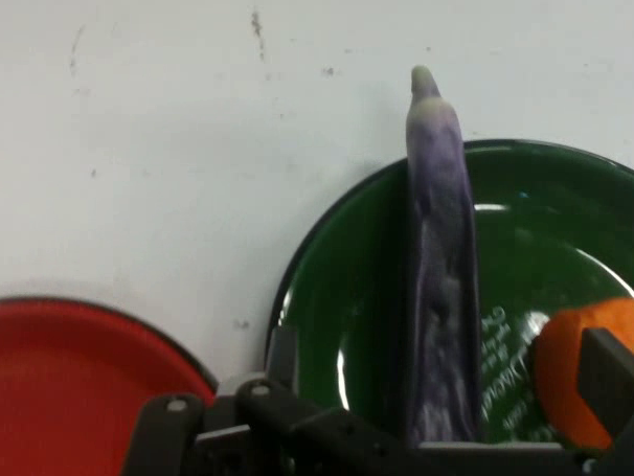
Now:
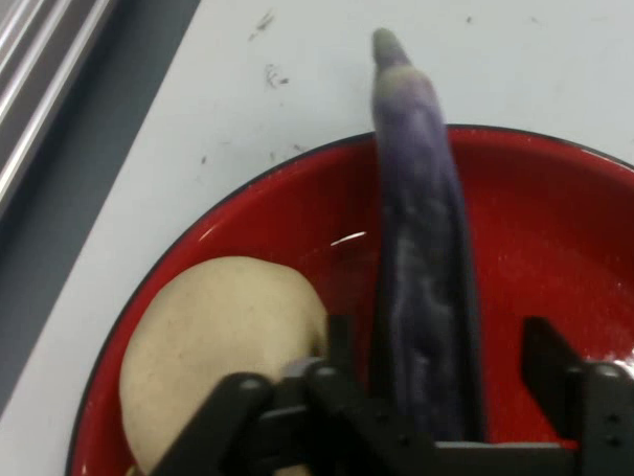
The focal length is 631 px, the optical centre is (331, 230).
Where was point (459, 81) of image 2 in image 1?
[78, 232]
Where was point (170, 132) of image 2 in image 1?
out of view
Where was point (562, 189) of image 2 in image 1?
[112, 347]
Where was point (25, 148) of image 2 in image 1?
out of view
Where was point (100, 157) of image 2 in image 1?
out of view
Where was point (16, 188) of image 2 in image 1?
out of view
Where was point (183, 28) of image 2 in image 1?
out of view
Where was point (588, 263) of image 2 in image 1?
[140, 403]
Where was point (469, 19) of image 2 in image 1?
[94, 172]
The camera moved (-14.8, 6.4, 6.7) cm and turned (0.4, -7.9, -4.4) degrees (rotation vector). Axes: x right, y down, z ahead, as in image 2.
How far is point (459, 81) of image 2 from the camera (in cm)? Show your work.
Same point in image 1: (78, 232)
Lens distortion: small
Without the rotation = (78, 232) rotated by (-0.4, 7.9, 4.4) degrees = (175, 221)
Disparity in x = 175 - 459 = -284 px
Pixels from centre = 175 - 331 = -156 px
Depth = (focal length * move right - pixels from centre * move ahead) / disparity = (631 * (-14.8) - (-156) * 6.7) / (-284) = (-9338.8 - (-1045.2)) / (-284) = -8293.6 / (-284) = 29.2 cm
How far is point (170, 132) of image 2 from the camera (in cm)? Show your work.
Same point in image 1: out of view, so can't triangulate
Depth ≈ 30.9 cm
